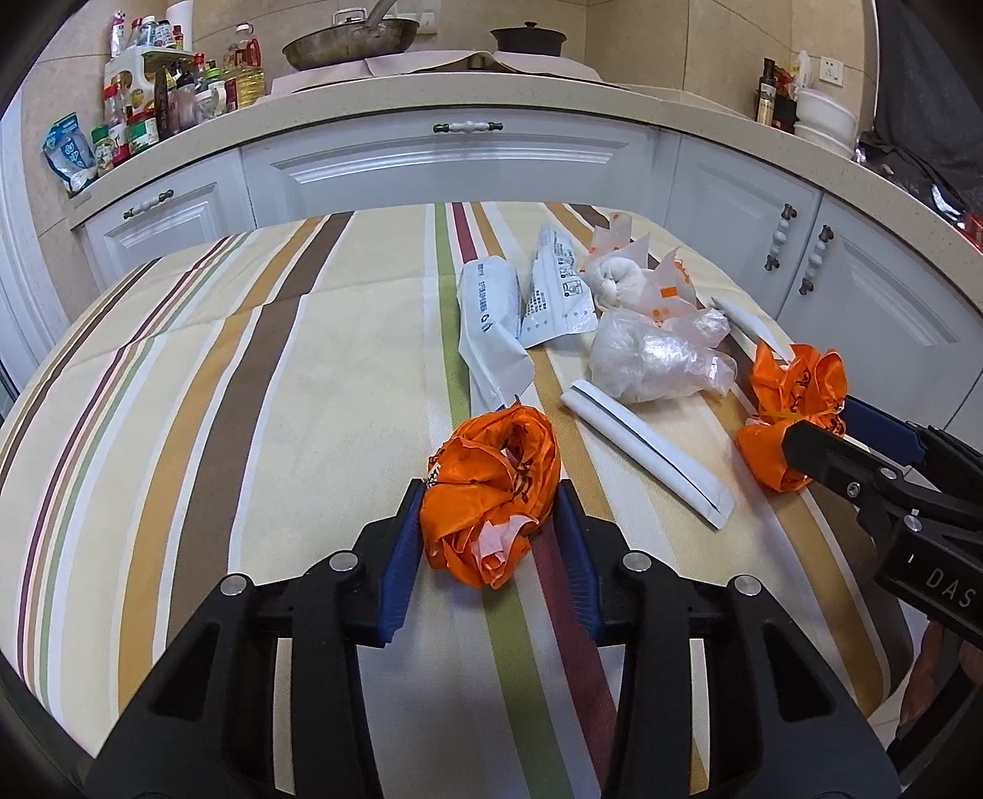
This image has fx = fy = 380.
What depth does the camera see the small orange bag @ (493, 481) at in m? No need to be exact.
about 0.11 m
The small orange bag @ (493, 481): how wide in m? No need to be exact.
about 0.04 m
